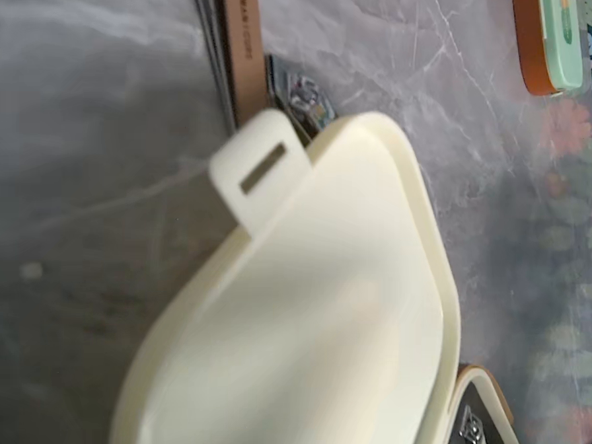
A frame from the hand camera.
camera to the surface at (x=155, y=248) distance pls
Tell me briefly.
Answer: Estimated at 10.3 centimetres.
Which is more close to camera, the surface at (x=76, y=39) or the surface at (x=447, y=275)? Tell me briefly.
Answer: The surface at (x=76, y=39), I think.
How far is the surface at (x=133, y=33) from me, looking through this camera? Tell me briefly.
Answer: Approximately 10.3 centimetres.
